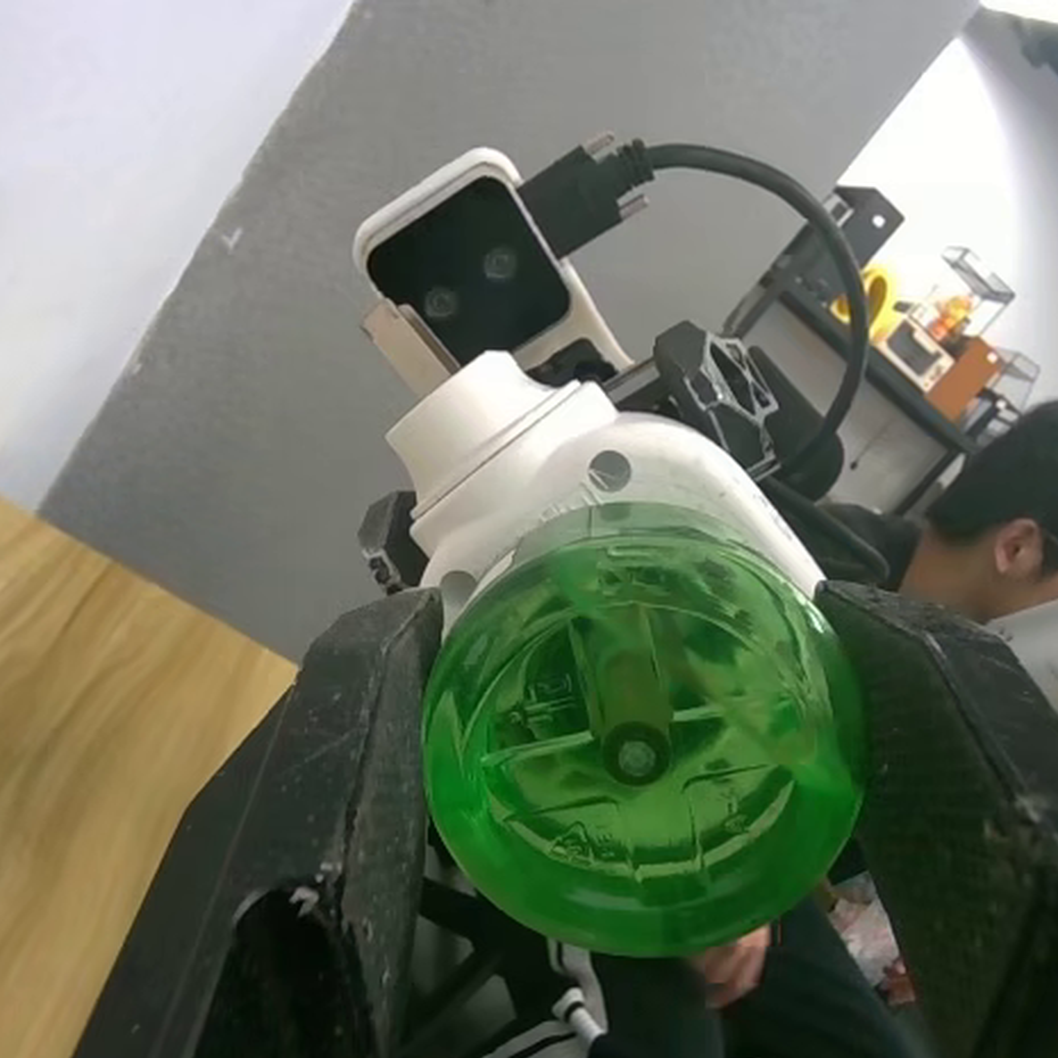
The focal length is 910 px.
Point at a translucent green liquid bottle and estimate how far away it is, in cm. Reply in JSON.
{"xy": [642, 722], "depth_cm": 9.1}
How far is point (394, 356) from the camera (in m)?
0.235
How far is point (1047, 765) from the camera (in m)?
0.064
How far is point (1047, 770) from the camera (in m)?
0.063
